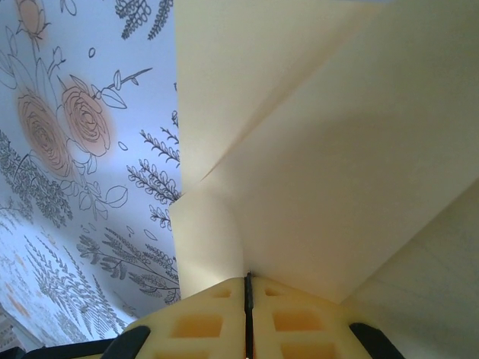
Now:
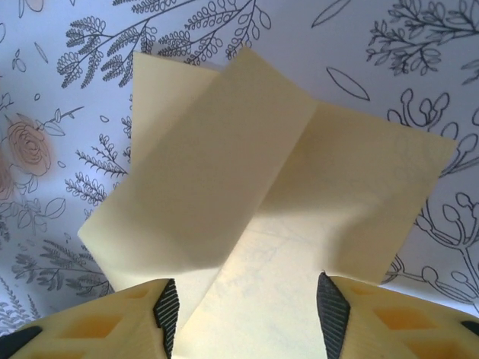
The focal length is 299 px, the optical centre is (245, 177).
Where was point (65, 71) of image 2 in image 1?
[127, 11]
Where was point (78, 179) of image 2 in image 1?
[143, 168]
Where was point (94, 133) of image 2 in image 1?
[164, 108]
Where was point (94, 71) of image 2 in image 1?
[169, 9]
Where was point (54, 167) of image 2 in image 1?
[114, 148]
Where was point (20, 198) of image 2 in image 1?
[79, 178]
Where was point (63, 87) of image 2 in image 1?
[124, 37]
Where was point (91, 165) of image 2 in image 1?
[160, 152]
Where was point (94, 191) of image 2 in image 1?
[163, 186]
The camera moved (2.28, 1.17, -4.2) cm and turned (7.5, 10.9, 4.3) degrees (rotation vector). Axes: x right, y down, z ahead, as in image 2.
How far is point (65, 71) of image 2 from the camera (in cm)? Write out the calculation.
In image 1: (127, 11)
Lens distortion: small
Corrected for the turn = (127, 11) rotated by (-7.5, -10.9, -4.3) degrees = (54, 57)
Disparity in y = 57 - 71 = -14 px
Pixels from centre = 57 - 177 = -120 px
Depth = (focal length · move down - pixels from centre · move ahead) / disparity = (299 · 1.17 - (-120) · (-4.2)) / (-14) = (349.83 - 504) / (-14) = -154.17 / (-14) = 11.0 cm
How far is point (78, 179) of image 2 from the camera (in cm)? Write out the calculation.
In image 1: (143, 168)
Lens distortion: small
Corrected for the turn = (143, 168) rotated by (-7.5, -10.9, -4.3) degrees = (74, 219)
Disparity in y = 219 - 179 = 40 px
Pixels from centre = 219 - 177 = 42 px
Depth = (focal length · move down - pixels from centre · move ahead) / disparity = (299 · 1.17 - 42 · (-4.2)) / 40 = (349.83 - (-176.4)) / 40 = 526.23 / 40 = 13.2 cm
